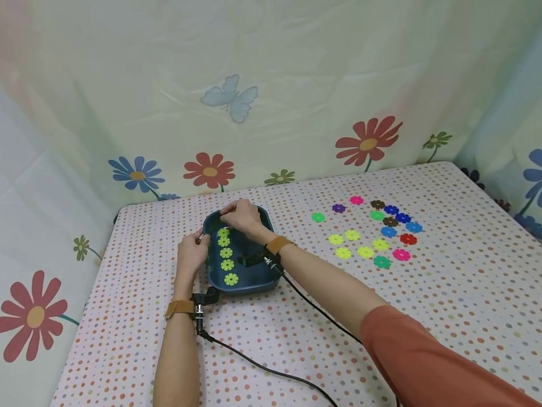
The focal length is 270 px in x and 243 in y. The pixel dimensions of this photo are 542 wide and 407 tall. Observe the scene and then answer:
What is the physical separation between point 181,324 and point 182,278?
0.302 feet

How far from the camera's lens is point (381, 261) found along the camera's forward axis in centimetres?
63.9

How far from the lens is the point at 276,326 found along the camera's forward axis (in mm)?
542

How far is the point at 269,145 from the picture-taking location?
722 mm

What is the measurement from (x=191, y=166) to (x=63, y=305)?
0.482 meters

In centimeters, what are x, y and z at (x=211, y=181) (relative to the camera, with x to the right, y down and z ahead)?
(-18.0, -7.5, 79.2)

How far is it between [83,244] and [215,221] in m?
0.351

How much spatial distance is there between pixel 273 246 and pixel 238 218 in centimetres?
11.4

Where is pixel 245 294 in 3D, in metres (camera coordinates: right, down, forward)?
(-0.056, 0.222, 0.591)

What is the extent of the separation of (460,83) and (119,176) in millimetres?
879

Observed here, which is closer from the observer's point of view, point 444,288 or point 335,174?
point 444,288

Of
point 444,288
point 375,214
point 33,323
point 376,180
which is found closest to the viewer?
point 33,323

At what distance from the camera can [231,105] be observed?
0.596 metres

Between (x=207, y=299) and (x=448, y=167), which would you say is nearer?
(x=207, y=299)

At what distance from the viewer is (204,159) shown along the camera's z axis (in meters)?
0.717

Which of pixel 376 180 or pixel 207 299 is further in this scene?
pixel 376 180

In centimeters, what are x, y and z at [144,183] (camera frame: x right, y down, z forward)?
(-38.0, -6.6, 75.6)

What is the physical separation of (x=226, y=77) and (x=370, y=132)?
39.7 cm

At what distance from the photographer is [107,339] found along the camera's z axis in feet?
1.743

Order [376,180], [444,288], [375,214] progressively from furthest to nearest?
[376,180]
[375,214]
[444,288]

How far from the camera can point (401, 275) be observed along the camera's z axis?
614 millimetres

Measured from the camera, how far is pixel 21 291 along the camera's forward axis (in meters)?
0.424

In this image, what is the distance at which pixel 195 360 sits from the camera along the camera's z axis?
440 mm
